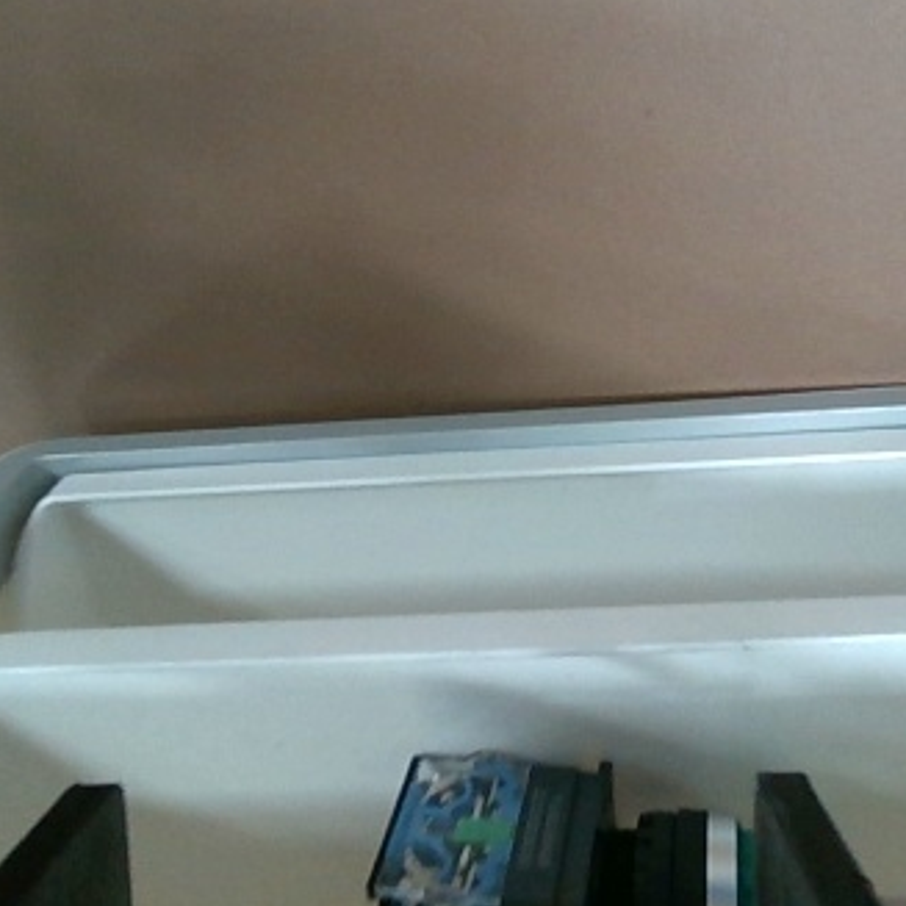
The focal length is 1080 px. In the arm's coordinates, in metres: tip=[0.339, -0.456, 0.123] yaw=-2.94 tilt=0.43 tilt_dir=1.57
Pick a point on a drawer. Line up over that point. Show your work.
Drawer: pixel (536, 663)
Going straight down, the gripper lands at: (448, 803)
Gap right in the image ≈ 0.010 m
Gap up in the image ≈ -0.005 m (as if seen from straight overhead; perspective puts the point's pixel above the landing spot)
Image right, in the arm's axes = (cos(yaw), sin(yaw)) = (cos(-2.94), sin(-2.94)) = (-0.980, -0.200)
Image up, in the arm's axes = (-sin(yaw), cos(yaw)) = (0.200, -0.980)
Move = gap right × image right + gap up × image up = 0.010 × (-0.980, -0.200) + (-0.005) × (0.200, -0.980) = (-0.011, 0.003) m
Target = tip + move = (0.339, -0.456) + (-0.011, 0.003) = (0.328, -0.453) m
Length of the move = √((-0.011)² + 0.003²) = 0.011 m
Lined up to begin with (within 0.02 m)? 0.011 < 0.02, so yes
